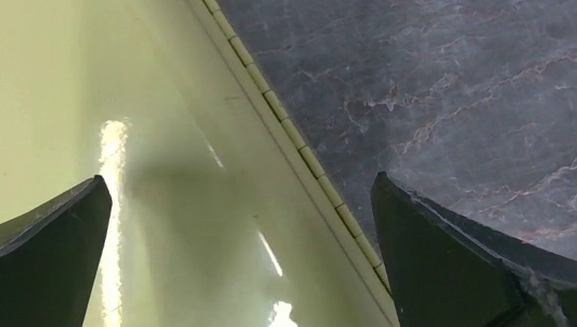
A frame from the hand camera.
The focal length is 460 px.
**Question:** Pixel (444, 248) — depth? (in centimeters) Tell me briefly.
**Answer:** The distance between the lens and pixel (444, 248) is 10.0cm.

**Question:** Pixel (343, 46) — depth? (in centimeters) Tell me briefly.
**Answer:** The distance between the lens and pixel (343, 46) is 34.3cm.

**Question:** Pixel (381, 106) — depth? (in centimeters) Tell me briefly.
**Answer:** The distance between the lens and pixel (381, 106) is 34.1cm.

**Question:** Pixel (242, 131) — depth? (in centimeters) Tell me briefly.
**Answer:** The distance between the lens and pixel (242, 131) is 15.0cm.

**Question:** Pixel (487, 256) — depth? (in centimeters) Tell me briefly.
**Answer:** The distance between the lens and pixel (487, 256) is 8.7cm.

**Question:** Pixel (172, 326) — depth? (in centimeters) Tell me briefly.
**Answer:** The distance between the lens and pixel (172, 326) is 16.0cm.

